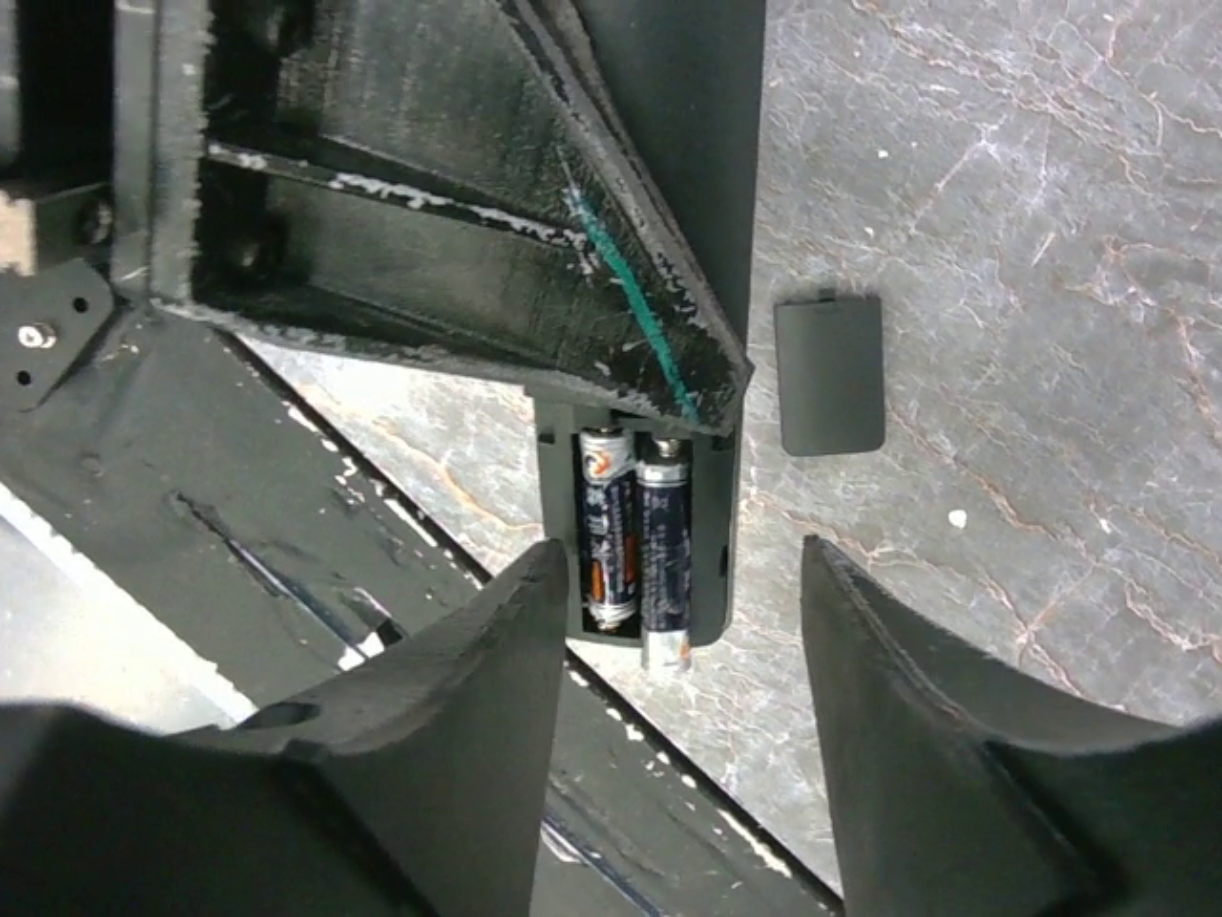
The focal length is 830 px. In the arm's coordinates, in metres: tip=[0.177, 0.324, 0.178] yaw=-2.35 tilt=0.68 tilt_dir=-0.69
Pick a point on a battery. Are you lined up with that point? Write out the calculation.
Battery: at (602, 444)
Spot straight below the gripper: (685, 547)
Error right in the image ≈ -0.013 m
Error up in the image ≈ 0.021 m
Image right, in the arm's axes = (cos(yaw), sin(yaw)) = (cos(-2.35), sin(-2.35)) = (-0.703, -0.711)
Image up, in the arm's axes = (-sin(yaw), cos(yaw)) = (0.711, -0.703)
Move = error right × image right + error up × image up = -0.013 × (-0.703, -0.711) + 0.021 × (0.711, -0.703) = (0.024, -0.006) m
Goal = tip + move = (0.177, 0.324) + (0.024, -0.006) = (0.201, 0.318) m
Distance to move = √(0.024² + (-0.006)²) = 0.025 m
Lined up (within 0.02 m)? 0.025 ≥ 0.02, so no
